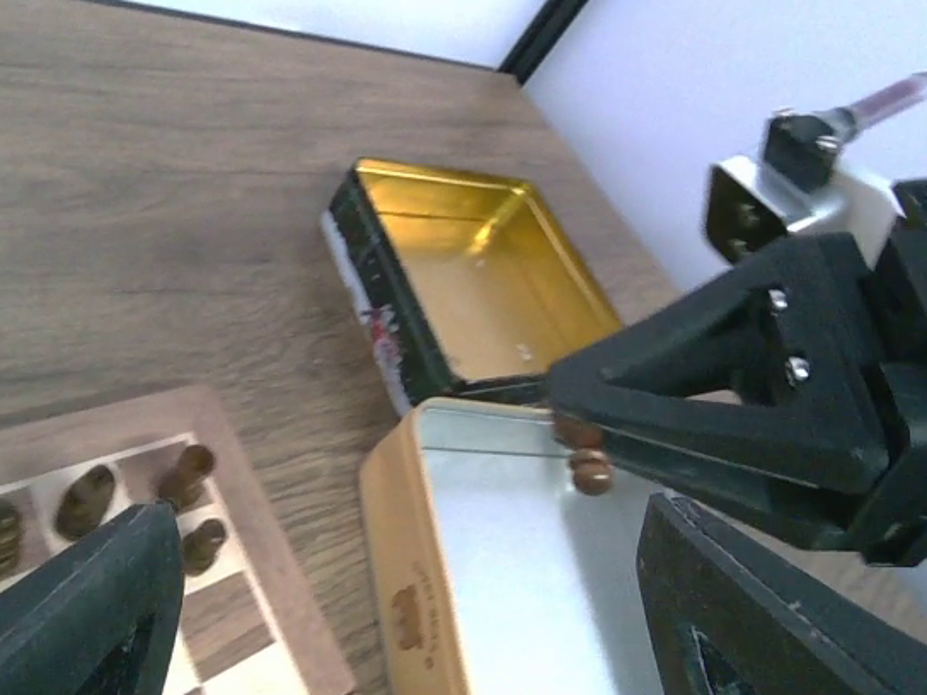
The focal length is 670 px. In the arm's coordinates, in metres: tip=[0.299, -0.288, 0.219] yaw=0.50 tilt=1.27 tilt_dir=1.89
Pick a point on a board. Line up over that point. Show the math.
Board: pixel (254, 637)
Where the gripper would land: below the picture
Error right in the picture ~ 0.037 m
Error up in the picture ~ 0.044 m
Picture right, in the arm's axes = (cos(yaw), sin(yaw)) = (cos(0.50), sin(0.50)) = (0.878, 0.479)
Picture up, in the arm's axes = (-sin(yaw), cos(yaw)) = (-0.479, 0.878)
Move = error right * picture right + error up * picture up = 0.037 * (0.878, 0.479) + 0.044 * (-0.479, 0.878) = (0.011, 0.056) m
Goal = tip + move = (0.299, -0.288) + (0.011, 0.056) = (0.310, -0.232) m
Length of the move = sqrt(0.011**2 + 0.056**2) = 0.057 m
Already lined up (within 0.02 m)? 0.057 >= 0.02, so no
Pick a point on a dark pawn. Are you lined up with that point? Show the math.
Dark pawn: pixel (84, 506)
Where the gripper would land: below the picture
Error right in the picture ~ -0.037 m
Error up in the picture ~ 0.065 m
Picture right, in the arm's axes = (cos(yaw), sin(yaw)) = (cos(0.50), sin(0.50)) = (0.878, 0.479)
Picture up, in the arm's axes = (-sin(yaw), cos(yaw)) = (-0.479, 0.878)
Move = error right * picture right + error up * picture up = -0.037 * (0.878, 0.479) + 0.065 * (-0.479, 0.878) = (-0.064, 0.039) m
Goal = tip + move = (0.299, -0.288) + (-0.064, 0.039) = (0.235, -0.249) m
Length of the move = sqrt((-0.064)**2 + 0.039**2) = 0.075 m
Lined up (within 0.02 m)? 0.075 >= 0.02, so no
